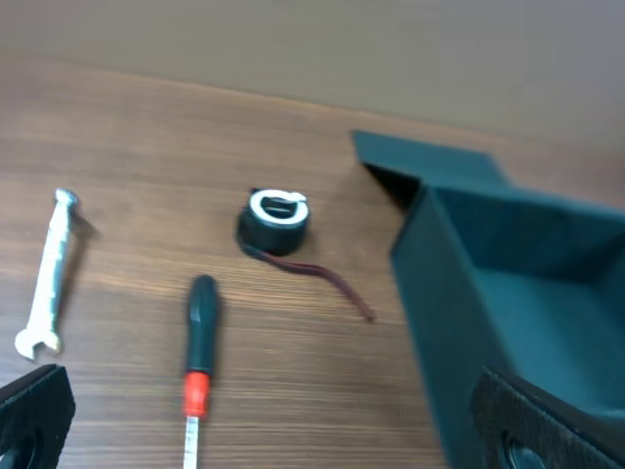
Q1. Tell me the distance from the viewpoint to the surface at <404, 239>. Answer in mm. Reply in plain English.
A1. Estimated at 356 mm.

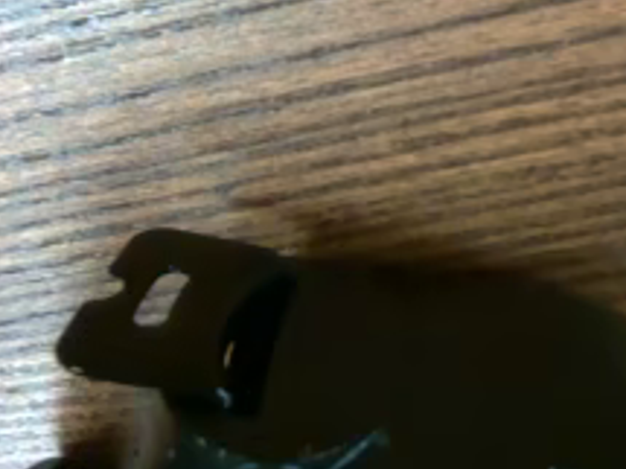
Q2. Tell me the distance from the viewpoint to the surface at <260, 117>. Answer in mm. Reply in plain English.
A2. Estimated at 83 mm.

